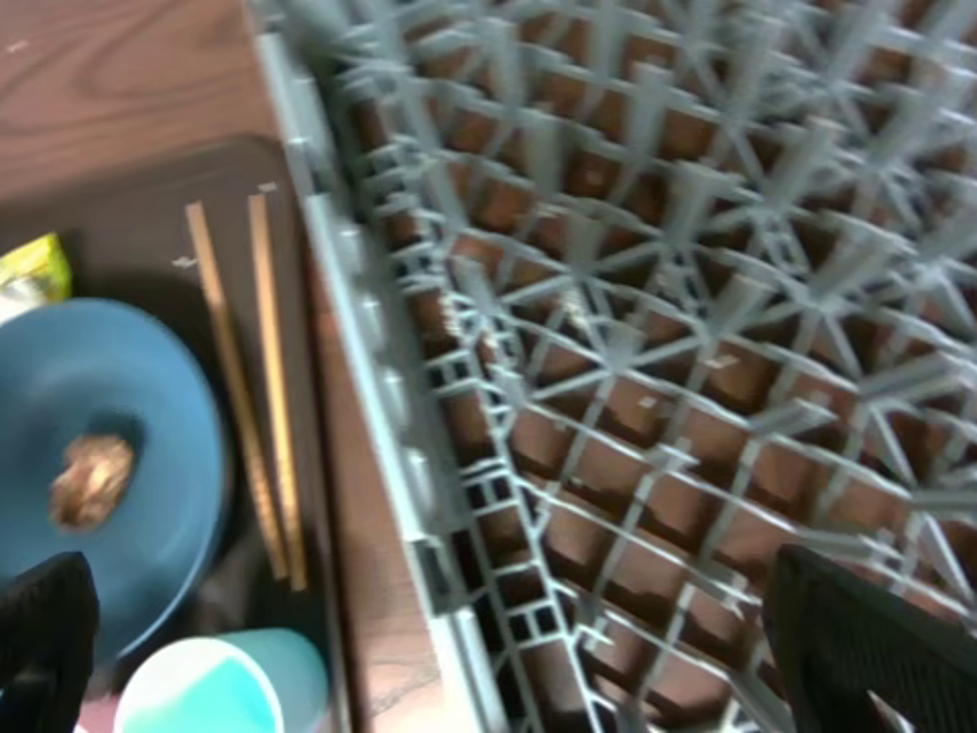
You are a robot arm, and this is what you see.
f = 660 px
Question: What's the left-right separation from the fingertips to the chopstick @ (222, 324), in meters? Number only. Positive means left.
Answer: +0.13

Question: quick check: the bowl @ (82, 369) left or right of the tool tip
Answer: left

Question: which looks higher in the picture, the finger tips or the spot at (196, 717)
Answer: the finger tips

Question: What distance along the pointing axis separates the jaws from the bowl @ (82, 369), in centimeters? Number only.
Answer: 29

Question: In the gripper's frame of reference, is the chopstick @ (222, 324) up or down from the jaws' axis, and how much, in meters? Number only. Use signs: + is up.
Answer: -0.07

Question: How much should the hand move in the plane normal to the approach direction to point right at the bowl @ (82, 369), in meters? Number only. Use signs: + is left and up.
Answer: [+0.22, -0.10]

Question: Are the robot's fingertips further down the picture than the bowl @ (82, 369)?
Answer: yes

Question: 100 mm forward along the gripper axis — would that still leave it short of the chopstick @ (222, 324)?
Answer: yes

